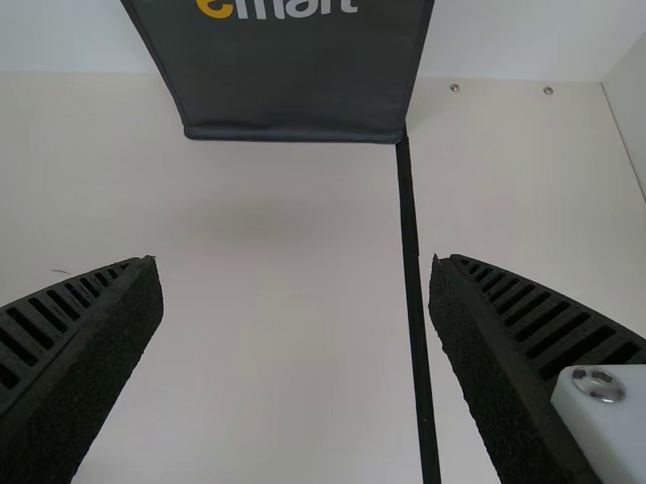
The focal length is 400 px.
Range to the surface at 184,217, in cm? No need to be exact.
49 centimetres
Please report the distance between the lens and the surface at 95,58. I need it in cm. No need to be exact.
57 centimetres
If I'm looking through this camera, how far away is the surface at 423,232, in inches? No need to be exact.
19 inches
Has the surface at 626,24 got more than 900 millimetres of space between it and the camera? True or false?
false
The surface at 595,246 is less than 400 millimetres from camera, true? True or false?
false
